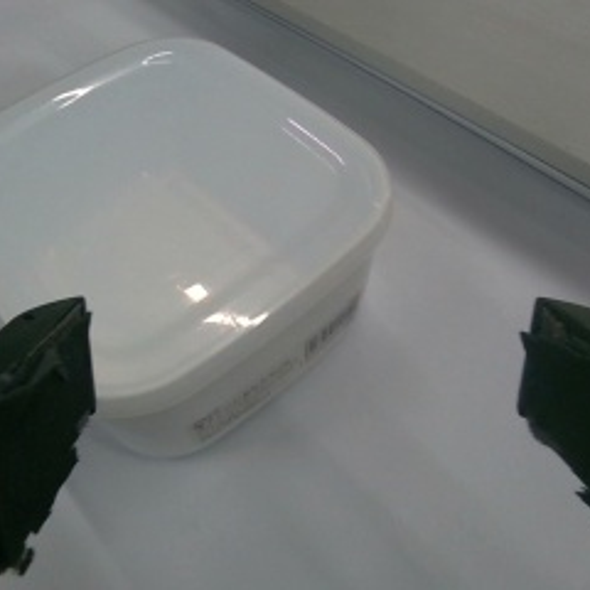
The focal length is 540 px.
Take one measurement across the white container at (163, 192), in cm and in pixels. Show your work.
Physical size ≈ 13.0 cm
Opposite edges: (48, 89), (308, 362)
Size in the image = √((308 - 48)² + (362 - 89)²) = 377 px
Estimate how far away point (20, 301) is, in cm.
14.1
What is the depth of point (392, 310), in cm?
20.2
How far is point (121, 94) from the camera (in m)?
0.18
